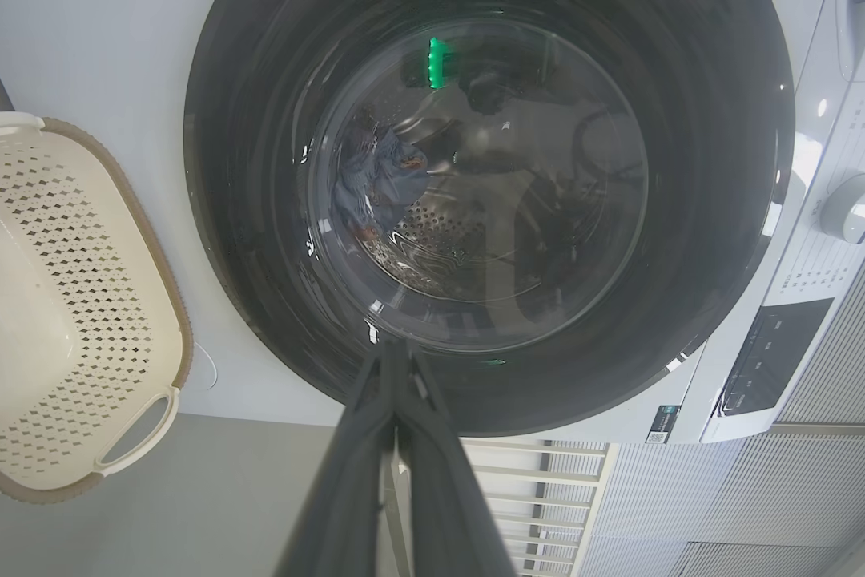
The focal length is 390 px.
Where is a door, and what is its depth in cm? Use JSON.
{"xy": [694, 241], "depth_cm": 28.7}
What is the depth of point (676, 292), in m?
0.309
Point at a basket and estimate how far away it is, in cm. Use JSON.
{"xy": [158, 264], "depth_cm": 40.5}
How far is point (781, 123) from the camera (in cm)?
23.9
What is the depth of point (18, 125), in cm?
26.9
